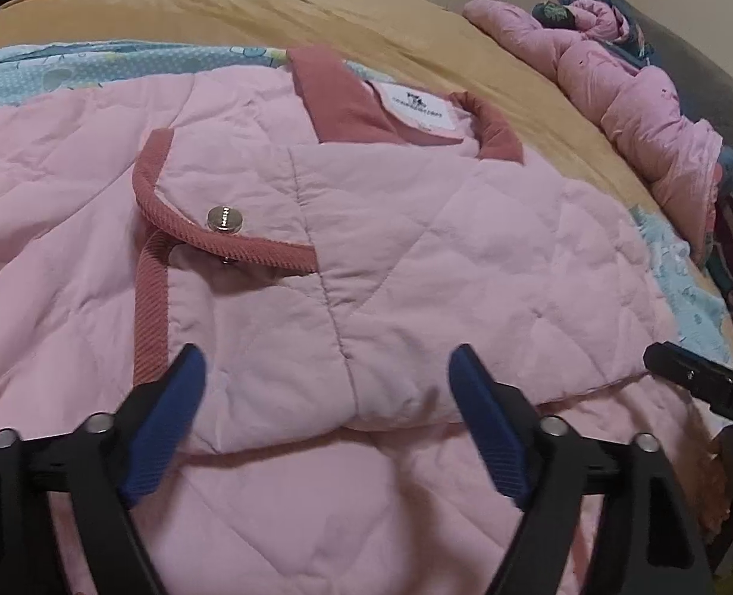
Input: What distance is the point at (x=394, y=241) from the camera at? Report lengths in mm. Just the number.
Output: 162
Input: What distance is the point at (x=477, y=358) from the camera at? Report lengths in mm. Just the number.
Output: 108
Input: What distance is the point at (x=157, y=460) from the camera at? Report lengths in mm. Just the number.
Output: 69
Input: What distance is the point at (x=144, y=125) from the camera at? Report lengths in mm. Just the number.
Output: 171
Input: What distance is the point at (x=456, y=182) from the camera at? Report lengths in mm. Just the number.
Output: 207
